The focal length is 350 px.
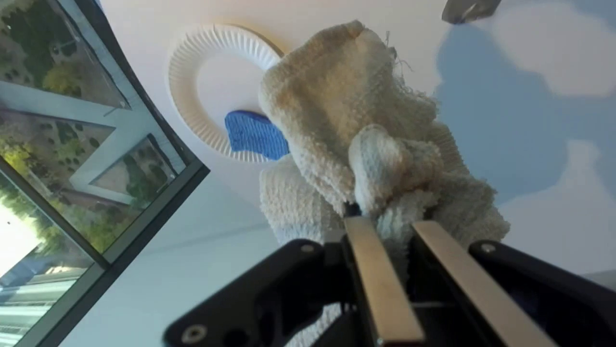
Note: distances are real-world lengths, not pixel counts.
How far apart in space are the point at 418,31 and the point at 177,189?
175.4cm

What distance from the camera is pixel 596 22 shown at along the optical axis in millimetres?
339

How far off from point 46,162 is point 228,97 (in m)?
1.32

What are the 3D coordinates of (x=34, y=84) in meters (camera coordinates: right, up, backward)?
(-1.101, 0.364, -1.415)

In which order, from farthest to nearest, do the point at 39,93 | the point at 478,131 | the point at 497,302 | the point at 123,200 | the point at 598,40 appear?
the point at 123,200 > the point at 39,93 > the point at 478,131 > the point at 598,40 > the point at 497,302

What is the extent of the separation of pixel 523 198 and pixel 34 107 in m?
1.71

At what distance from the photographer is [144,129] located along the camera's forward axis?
1.85 metres

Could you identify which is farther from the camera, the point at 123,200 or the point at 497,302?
the point at 123,200

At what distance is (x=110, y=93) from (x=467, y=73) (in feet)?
5.64

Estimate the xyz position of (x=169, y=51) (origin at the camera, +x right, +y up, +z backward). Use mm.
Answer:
(-211, 186, -530)

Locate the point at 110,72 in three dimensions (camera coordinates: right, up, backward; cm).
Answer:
(-93.3, 47.9, -165.2)

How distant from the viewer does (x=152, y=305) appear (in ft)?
4.25

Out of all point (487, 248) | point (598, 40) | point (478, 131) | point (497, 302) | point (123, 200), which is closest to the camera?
point (497, 302)

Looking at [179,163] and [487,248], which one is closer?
[487,248]

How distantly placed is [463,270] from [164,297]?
1416 mm

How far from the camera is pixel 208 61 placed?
20.79 inches

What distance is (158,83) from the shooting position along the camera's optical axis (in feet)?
1.95

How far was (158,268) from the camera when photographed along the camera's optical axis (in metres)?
1.45

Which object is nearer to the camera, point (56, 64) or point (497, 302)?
point (497, 302)

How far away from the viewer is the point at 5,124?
1343 millimetres

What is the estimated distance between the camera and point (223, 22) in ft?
1.56

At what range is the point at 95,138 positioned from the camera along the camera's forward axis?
1.63 m

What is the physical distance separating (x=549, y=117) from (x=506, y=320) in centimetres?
42.2
